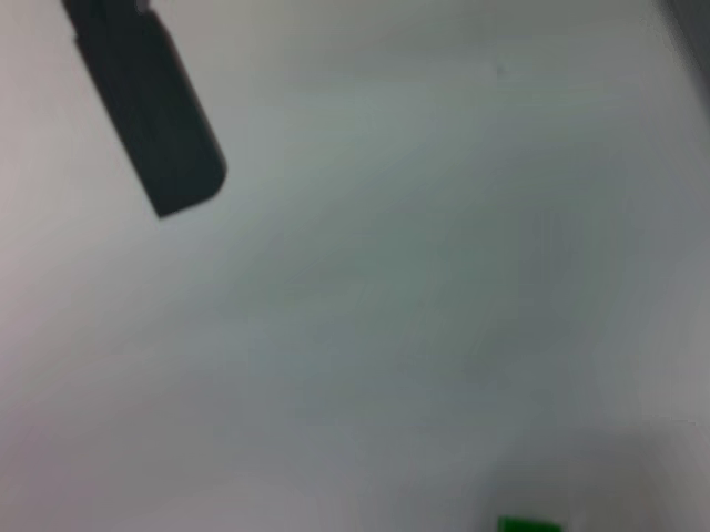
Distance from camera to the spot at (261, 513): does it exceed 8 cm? Yes.
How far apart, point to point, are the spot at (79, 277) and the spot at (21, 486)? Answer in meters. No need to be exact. 0.06 m.
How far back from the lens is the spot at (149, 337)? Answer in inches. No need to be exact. 8 in.
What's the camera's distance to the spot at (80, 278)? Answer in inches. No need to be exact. 8 in.
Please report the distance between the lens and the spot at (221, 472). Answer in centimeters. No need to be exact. 20 cm.
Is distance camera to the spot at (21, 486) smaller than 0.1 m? No.
